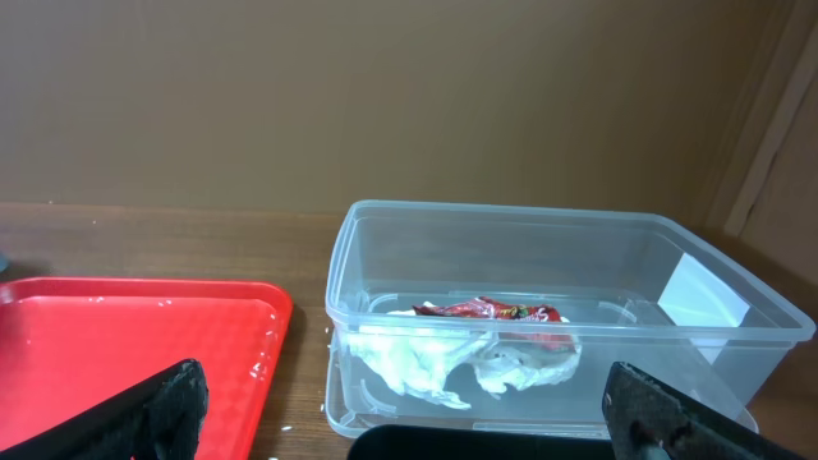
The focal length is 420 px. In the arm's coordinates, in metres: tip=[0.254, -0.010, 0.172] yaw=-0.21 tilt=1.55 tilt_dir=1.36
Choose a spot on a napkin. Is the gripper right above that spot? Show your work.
Napkin: at (422, 352)
Spot straight below the gripper: below the picture
Gap right in the picture ≈ 0.018 m
Gap up in the picture ≈ 0.146 m
Picture right, in the arm's axes = (cos(yaw), sin(yaw)) = (cos(-0.21), sin(-0.21)) = (0.978, -0.208)
Picture up, in the arm's axes = (-sin(yaw), cos(yaw)) = (0.208, 0.978)
Move = gap right × picture right + gap up × picture up = 0.018 × (0.978, -0.208) + 0.146 × (0.208, 0.978) = (0.048, 0.139) m
Goal = tip + move = (0.254, -0.010) + (0.048, 0.139) = (0.302, 0.129) m
Distance to move = √(0.048² + 0.139²) = 0.147 m
Lined up (within 0.02 m)? 0.147 ≥ 0.02, so no
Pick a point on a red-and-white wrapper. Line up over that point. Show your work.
Red-and-white wrapper: at (492, 308)
Spot straight below the gripper: below the picture
Gap right in the picture ≈ 0.082 m
Gap up in the picture ≈ 0.222 m
Picture right, in the arm's axes = (cos(yaw), sin(yaw)) = (cos(-0.21), sin(-0.21)) = (0.978, -0.208)
Picture up, in the arm's axes = (-sin(yaw), cos(yaw)) = (0.208, 0.978)
Move = gap right × picture right + gap up × picture up = 0.082 × (0.978, -0.208) + 0.222 × (0.208, 0.978) = (0.126, 0.200) m
Goal = tip + move = (0.254, -0.010) + (0.126, 0.200) = (0.380, 0.190) m
Distance to move = √(0.126² + 0.200²) = 0.236 m
Lined up to begin with (within 0.02 m)? 0.236 ≥ 0.02, so no
